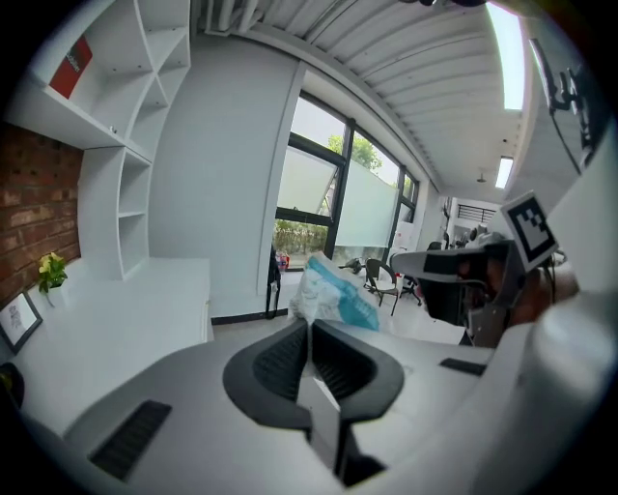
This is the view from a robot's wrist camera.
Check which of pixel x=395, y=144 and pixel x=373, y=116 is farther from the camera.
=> pixel x=395, y=144
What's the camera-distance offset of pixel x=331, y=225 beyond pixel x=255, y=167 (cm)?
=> 104
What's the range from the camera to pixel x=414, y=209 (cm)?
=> 352
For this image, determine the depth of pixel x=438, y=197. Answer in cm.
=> 376
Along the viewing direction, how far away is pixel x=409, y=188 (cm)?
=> 330
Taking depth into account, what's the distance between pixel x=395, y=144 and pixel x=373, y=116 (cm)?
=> 83
